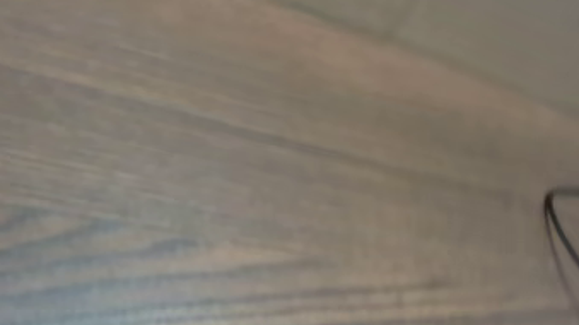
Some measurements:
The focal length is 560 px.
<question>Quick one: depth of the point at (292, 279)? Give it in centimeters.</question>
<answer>31.7 cm</answer>
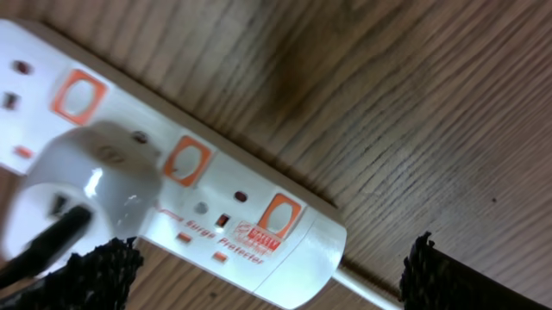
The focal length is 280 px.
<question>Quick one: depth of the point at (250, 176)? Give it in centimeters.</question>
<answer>13.8 cm</answer>
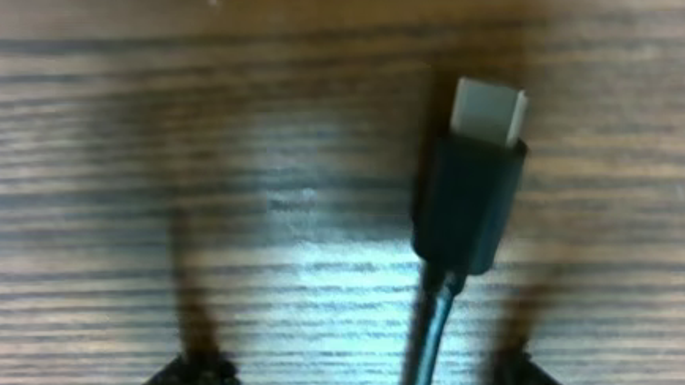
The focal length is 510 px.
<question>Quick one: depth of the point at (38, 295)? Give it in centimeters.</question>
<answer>9.1 cm</answer>
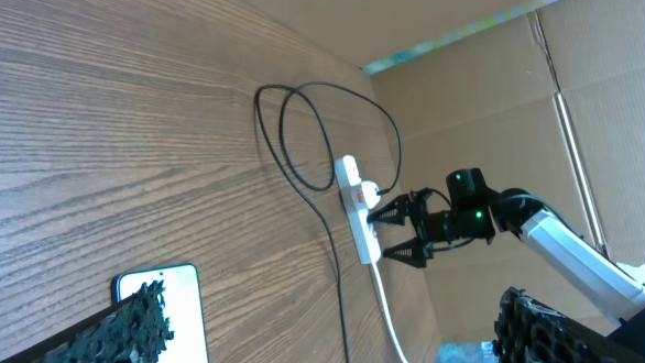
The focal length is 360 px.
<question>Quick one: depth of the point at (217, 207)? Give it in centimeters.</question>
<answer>39.1 cm</answer>
